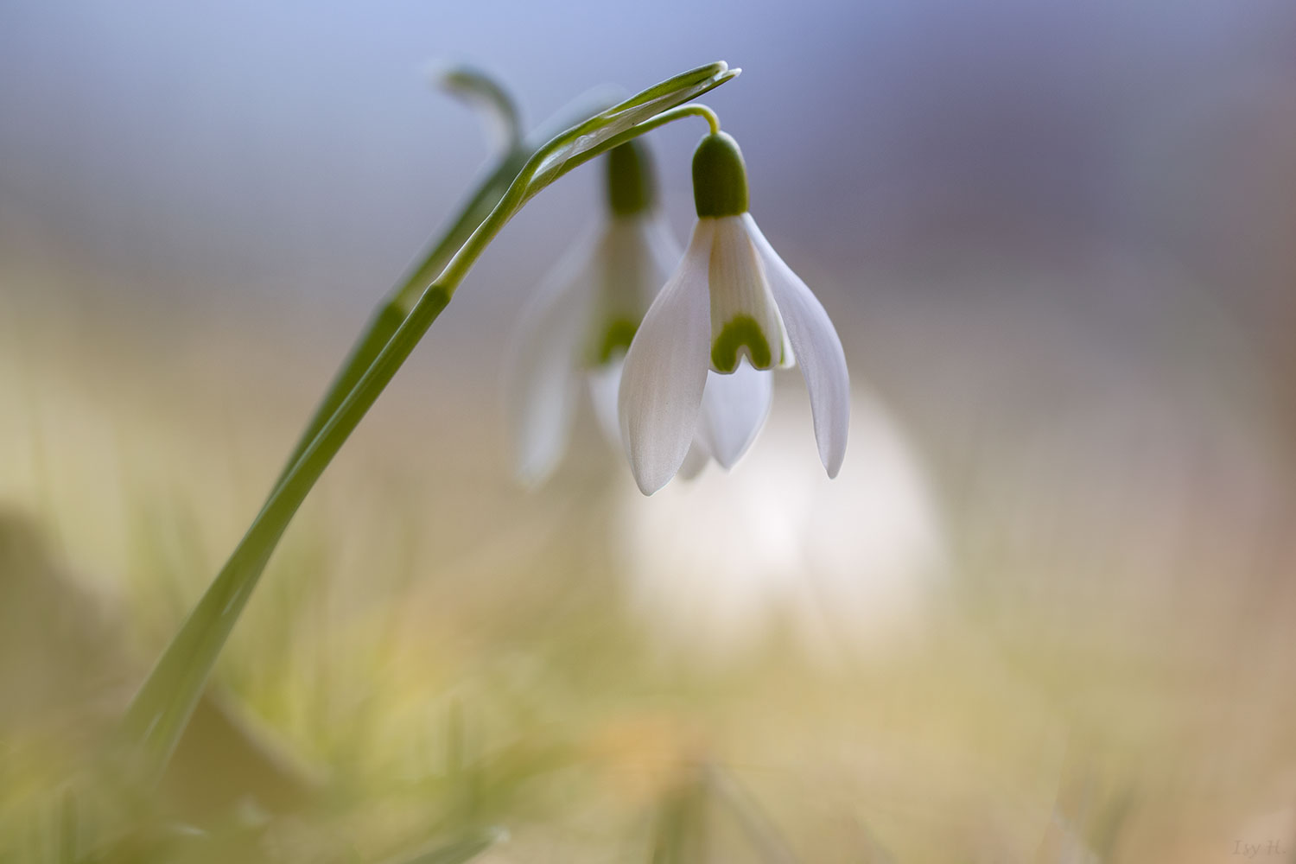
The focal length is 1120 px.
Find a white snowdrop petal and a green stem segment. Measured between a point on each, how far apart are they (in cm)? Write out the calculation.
White snowdrop petal: pixel (668, 370), depth ≈ 9.8 cm
Green stem segment: pixel (342, 416), depth ≈ 8.7 cm
Offset in the image plane ≈ 2.6 cm
Depth offset = 9.8 - 8.7 = 1.1 cm
Total distance = sqrt(offset in the image plane^2 + depth offset^2) = sqrt(2.6^2 + 1.1^2) = 2.8 cm
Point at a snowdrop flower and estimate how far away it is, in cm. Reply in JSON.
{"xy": [727, 339], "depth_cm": 9.9}
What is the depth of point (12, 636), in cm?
11.8
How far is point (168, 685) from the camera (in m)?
0.090
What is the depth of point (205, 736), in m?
0.112
